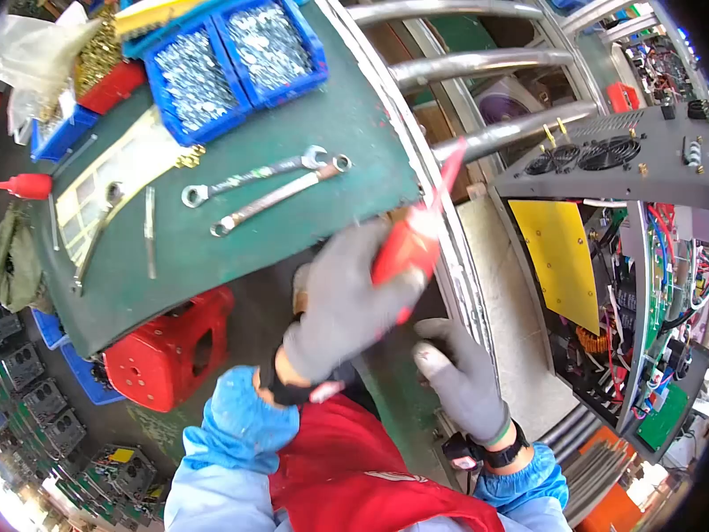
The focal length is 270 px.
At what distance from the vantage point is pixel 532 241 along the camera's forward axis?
35.2 centimetres

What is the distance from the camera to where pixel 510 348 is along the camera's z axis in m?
0.439

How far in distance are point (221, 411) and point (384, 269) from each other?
208 millimetres

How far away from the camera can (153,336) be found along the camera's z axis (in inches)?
24.01

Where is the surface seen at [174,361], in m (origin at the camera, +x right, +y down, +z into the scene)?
(-0.517, 0.285, 0.631)

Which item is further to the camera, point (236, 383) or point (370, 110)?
point (370, 110)

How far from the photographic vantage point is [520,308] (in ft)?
1.401

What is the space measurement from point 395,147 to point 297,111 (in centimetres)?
13.6

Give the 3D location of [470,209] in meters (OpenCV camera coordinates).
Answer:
(0.175, -0.083, 0.377)

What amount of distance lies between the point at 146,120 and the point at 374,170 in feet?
1.159

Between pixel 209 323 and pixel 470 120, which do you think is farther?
pixel 209 323

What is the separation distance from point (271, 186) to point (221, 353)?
868 millimetres

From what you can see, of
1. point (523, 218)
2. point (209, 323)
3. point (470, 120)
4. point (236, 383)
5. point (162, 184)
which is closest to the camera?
point (236, 383)

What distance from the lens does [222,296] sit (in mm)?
1025

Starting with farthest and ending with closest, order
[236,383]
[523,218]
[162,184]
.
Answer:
[523,218] > [162,184] > [236,383]

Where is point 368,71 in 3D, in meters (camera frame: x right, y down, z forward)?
(0.026, -0.284, 0.325)

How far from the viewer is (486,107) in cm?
98.6

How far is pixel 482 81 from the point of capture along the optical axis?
2.531 feet

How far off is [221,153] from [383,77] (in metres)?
0.253

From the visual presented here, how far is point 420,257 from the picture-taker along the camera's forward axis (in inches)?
8.96

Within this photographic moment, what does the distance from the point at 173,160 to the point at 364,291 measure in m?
0.312

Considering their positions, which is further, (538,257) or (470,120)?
(470,120)

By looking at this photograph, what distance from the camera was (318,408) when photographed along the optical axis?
0.501m
